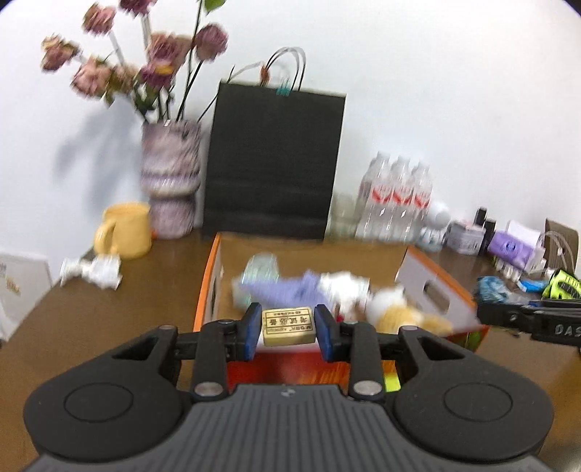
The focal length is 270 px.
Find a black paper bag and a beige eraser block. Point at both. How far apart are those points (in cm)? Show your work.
Black paper bag: pixel (272, 163), depth ≈ 51.2 cm
Beige eraser block: pixel (288, 325), depth ≈ 13.6 cm
Offset across the image ≈ 19.9 cm
Depth offset = 51.2 - 13.6 = 37.6 cm
Total distance = √(offset across the image² + depth offset²) = √(19.9² + 37.6²) = 42.5 cm
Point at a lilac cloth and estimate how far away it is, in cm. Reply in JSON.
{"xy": [287, 287], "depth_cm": 34.0}
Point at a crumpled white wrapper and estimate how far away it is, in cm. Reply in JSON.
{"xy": [96, 271], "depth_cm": 34.6}
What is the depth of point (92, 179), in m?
0.558
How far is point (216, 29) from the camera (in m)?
0.342
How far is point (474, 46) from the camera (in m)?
0.523
